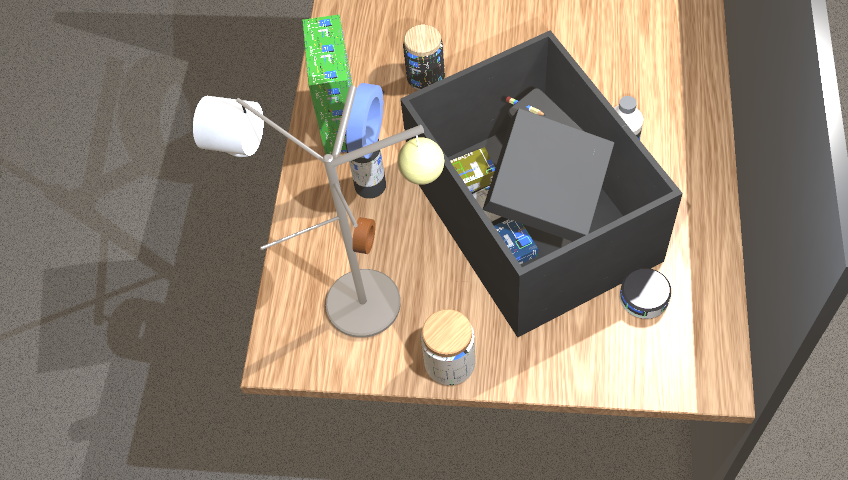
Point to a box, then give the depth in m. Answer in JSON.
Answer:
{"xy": [548, 176], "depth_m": 1.715}

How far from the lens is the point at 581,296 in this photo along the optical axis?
1793mm

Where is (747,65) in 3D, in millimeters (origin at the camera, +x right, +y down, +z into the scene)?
(581, -314, 1885)

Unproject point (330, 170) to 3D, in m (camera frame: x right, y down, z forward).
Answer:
(-0.132, -0.098, 1.479)

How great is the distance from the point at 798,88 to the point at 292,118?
974mm

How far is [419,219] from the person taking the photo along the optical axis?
76.03 inches

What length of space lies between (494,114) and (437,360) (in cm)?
52.4

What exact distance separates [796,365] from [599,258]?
35.6 centimetres

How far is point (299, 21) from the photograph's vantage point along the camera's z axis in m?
3.030

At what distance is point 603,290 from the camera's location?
182.1 centimetres

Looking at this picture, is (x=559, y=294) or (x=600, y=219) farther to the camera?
(x=600, y=219)

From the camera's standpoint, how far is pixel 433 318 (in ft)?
5.533

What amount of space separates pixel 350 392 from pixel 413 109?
1.610ft

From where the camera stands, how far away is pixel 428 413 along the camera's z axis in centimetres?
239.1

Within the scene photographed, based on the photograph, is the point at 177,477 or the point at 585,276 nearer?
the point at 585,276

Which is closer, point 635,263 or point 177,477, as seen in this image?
point 635,263

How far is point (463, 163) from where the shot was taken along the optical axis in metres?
1.920

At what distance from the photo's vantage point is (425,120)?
6.121ft
